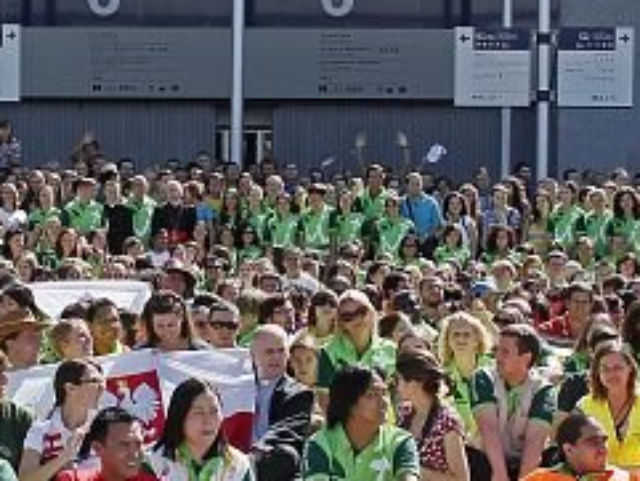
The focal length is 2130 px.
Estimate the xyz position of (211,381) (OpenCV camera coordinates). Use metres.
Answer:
(-0.67, 0.87, 13.14)

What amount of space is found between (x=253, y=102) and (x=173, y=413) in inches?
1154

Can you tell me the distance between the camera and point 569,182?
27580mm

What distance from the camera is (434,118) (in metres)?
39.9

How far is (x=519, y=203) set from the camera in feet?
87.9

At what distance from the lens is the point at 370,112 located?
39.8 meters

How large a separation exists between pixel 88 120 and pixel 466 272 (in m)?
19.4

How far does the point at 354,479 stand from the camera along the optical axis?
1079 cm

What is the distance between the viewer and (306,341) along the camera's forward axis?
13335 millimetres

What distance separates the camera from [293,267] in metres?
19.7

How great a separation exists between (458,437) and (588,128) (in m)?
28.7

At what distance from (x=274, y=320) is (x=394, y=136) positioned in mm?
25607

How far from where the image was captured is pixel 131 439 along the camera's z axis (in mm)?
10142

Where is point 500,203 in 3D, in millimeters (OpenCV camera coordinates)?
(2090, -425, 25236)

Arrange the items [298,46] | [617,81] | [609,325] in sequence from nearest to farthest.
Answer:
[609,325]
[617,81]
[298,46]

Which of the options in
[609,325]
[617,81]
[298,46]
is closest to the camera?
[609,325]

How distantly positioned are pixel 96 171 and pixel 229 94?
10493 mm

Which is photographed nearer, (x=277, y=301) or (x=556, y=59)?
(x=277, y=301)

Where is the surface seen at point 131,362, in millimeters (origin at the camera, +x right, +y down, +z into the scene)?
(-1179, 764, 13294)

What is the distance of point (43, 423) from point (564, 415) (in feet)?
9.37

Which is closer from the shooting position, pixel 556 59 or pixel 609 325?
pixel 609 325

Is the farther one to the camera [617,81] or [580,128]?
[580,128]

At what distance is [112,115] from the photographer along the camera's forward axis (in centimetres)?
3961
